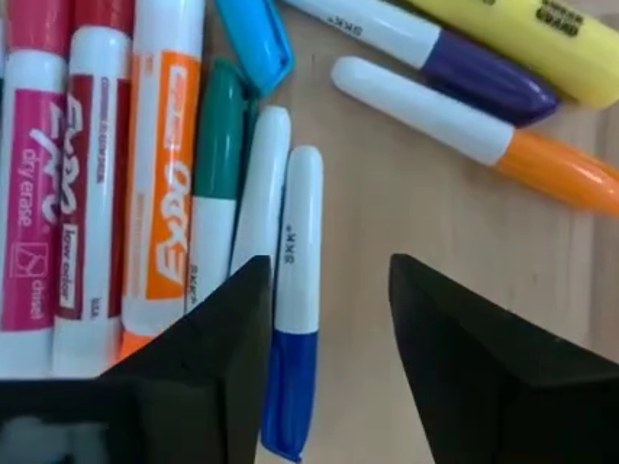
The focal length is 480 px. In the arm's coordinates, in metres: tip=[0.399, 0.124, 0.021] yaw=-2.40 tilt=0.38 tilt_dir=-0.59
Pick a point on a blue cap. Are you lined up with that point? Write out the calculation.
Blue cap: pixel (293, 380)
Where the gripper would land: (342, 267)
Gap right in the image ≈ -0.014 m
Gap up in the image ≈ -0.030 m
Image right, in the arm's axes = (cos(yaw), sin(yaw)) = (cos(-2.40), sin(-2.40)) = (-0.737, -0.675)
Image up, in the arm's axes = (-sin(yaw), cos(yaw)) = (0.675, -0.737)
Move = gap right × image right + gap up × image up = -0.014 × (-0.737, -0.675) + (-0.030) × (0.675, -0.737) = (-0.010, 0.032) m
New position = tip + move = (0.399, 0.124) + (-0.010, 0.032) = (0.389, 0.156) m
Length of the move = √((-0.010)² + 0.032²) = 0.034 m
Lined up (within 0.02 m)? 0.034 ≥ 0.02, so no
